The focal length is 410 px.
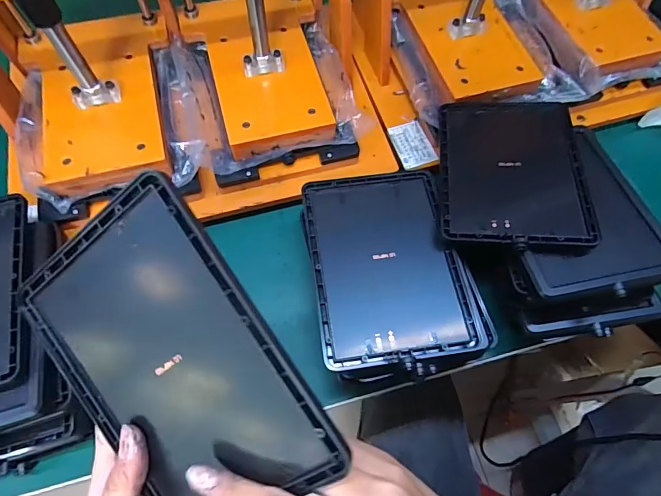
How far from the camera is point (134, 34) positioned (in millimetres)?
419

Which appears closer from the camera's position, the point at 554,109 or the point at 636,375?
the point at 554,109

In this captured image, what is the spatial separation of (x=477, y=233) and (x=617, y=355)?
2.689 feet

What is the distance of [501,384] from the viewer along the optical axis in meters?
1.042

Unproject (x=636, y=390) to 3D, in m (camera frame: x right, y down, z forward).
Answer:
(0.467, 0.218, 0.618)

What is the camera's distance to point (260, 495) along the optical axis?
0.184 metres

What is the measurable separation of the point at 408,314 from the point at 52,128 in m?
0.356

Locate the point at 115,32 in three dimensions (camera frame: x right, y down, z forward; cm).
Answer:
(-22.2, -22.3, 41.8)

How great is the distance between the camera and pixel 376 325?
1.015 feet

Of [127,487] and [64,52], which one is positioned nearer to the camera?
[127,487]

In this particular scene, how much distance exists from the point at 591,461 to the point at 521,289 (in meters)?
0.390

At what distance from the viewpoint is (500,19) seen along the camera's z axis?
44.3 cm

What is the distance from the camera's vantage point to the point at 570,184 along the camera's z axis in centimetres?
34.4

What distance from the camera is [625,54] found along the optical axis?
429 millimetres

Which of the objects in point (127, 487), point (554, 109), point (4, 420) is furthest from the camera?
point (554, 109)

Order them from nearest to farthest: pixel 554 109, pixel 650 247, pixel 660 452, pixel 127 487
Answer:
pixel 127 487, pixel 650 247, pixel 554 109, pixel 660 452

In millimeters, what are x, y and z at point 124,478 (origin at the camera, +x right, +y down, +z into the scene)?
(-103, 115, 202)

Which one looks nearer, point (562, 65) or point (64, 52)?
point (64, 52)

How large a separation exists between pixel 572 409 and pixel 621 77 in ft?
2.975

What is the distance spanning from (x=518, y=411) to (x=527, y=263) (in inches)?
33.59

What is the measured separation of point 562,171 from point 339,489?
313 mm

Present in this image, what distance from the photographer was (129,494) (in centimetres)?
20.2

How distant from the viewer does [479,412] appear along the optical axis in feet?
3.366
